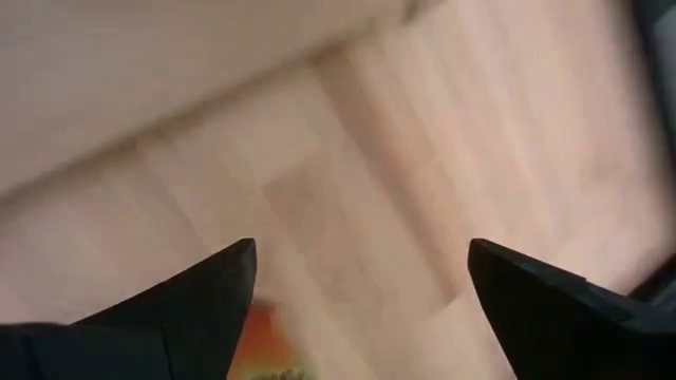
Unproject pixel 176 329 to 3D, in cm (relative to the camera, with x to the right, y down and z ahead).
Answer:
(-2.9, 2.5, 6.2)

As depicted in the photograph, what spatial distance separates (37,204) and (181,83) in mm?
101

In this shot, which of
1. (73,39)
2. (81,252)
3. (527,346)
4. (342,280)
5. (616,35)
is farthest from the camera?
(616,35)

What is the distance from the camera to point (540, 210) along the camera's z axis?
29.5 centimetres

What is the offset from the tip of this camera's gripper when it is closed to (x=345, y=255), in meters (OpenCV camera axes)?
(-0.003, 0.025, 0.126)

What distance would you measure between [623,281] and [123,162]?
44.5 cm

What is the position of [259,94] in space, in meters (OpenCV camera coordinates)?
(-0.046, -0.060, 0.209)

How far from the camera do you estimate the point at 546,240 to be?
301 millimetres

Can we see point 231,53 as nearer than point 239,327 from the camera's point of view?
No

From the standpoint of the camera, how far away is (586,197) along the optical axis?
12.37 inches

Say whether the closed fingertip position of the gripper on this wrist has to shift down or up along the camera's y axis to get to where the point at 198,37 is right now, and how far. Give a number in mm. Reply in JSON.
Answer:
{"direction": "up", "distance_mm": 93}

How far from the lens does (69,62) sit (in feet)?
0.48

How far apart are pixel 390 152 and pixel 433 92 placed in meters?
0.06

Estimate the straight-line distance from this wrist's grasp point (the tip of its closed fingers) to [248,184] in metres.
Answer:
0.12

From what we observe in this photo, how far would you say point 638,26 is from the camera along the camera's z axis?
0.32 m

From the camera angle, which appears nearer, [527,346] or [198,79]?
[527,346]

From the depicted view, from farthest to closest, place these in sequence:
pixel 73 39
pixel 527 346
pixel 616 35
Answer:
pixel 616 35
pixel 73 39
pixel 527 346

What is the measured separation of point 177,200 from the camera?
0.651ft

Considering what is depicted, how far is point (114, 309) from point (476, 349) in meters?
0.29

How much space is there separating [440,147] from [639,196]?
244 millimetres

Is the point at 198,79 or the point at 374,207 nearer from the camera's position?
the point at 198,79

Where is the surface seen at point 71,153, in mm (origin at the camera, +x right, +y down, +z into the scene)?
(-117, -17, 150)

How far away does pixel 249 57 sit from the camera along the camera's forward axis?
17.2cm

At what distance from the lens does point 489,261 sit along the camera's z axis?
0.309 feet

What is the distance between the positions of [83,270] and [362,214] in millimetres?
168

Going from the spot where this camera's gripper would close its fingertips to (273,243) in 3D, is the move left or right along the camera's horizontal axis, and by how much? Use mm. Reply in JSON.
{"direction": "left", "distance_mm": 50}

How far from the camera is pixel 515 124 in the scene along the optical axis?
10.94 inches
